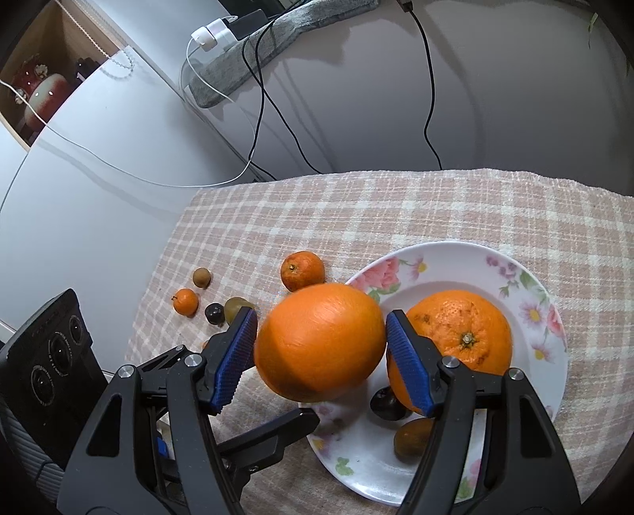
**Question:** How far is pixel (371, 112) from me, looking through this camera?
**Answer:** 34.1 centimeters

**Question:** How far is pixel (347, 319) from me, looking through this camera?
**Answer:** 10.4 centimeters

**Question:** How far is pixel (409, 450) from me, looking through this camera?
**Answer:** 9.7 centimeters

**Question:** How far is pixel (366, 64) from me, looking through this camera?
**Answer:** 26.2 centimeters

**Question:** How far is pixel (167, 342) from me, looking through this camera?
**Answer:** 28.7 centimeters

